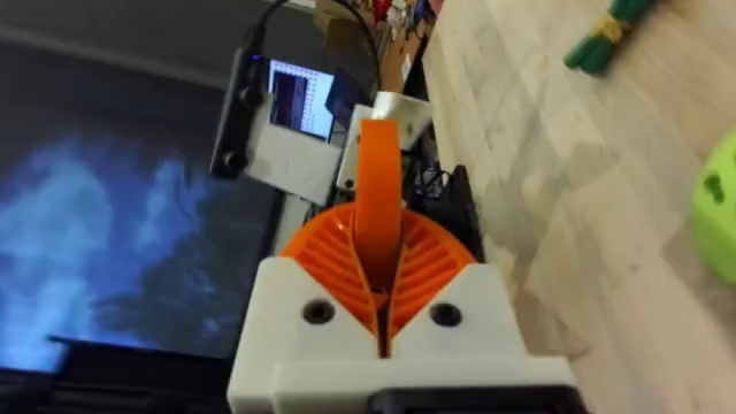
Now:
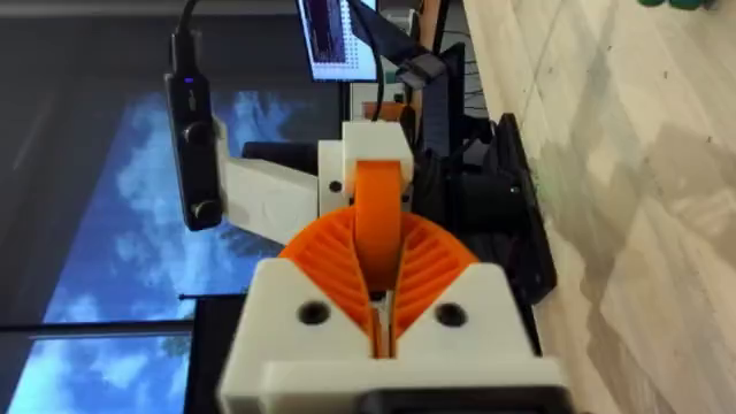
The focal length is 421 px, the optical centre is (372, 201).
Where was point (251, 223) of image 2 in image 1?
[272, 175]
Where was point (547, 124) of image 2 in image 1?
[493, 166]
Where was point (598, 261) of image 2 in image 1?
[526, 251]
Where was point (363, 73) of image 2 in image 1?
hidden
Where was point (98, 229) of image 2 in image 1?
out of view
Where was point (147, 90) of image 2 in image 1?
[86, 126]
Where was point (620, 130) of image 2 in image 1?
[547, 156]
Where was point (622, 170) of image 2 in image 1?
[547, 181]
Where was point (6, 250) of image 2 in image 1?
out of view
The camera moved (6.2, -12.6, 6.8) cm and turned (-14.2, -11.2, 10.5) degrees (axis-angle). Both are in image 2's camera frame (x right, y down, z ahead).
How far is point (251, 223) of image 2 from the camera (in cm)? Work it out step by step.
In image 1: (272, 175)
Lens distortion: small
Without the rotation = (272, 175) rotated by (14.2, 11.2, -10.5) degrees = (341, 81)
Disparity in y = 81 − 223 = -142 px
Pixels from centre = 81 − 201 = -120 px
Depth = (focal length × move down − pixels from centre × move ahead) / disparity = (421 × (-12.6) − (-120) × 6.8) / (-142) = (-5304.6 − (-816)) / (-142) = -4488.6 / (-142) = 31.6 cm
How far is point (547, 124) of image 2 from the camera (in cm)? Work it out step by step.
In image 1: (493, 166)
Lens distortion: small
Without the rotation = (493, 166) rotated by (14.2, 11.2, -10.5) degrees = (579, 15)
Disparity in y = 15 − 124 = -109 px
Pixels from centre = 15 − 201 = -186 px
Depth = (focal length × move down − pixels from centre × move ahead) / disparity = (421 × (-12.6) − (-186) × 6.8) / (-109) = (-5304.6 − (-1264.8)) / (-109) = -4039.8 / (-109) = 37.1 cm
